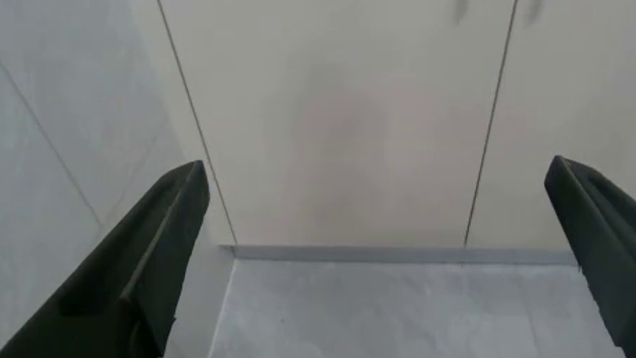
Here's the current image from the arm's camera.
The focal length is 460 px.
Point (x=288, y=215) or point (x=576, y=42): which one is nearer the camera?
[1] point (x=288, y=215)
[2] point (x=576, y=42)
Answer: [2]
Straight-line distance, point (x=114, y=205) to point (x=576, y=42)?
[1] 53.3 cm
[2] 112.1 cm
Answer: [1]
Could you check which is nearer to the camera, point (x=444, y=296) or point (x=185, y=85)?
[1] point (x=185, y=85)
[2] point (x=444, y=296)
Answer: [1]
How far does the camera sit from point (x=114, y=205)?
[1] 90.6 cm
[2] 305.8 cm
[3] 166.4 cm
[4] 49.3 cm
Answer: [4]
What distance separates point (x=315, y=341) from the camera?
[1] 272.9 cm
[2] 78.1 cm
[3] 146.0 cm
Answer: [2]
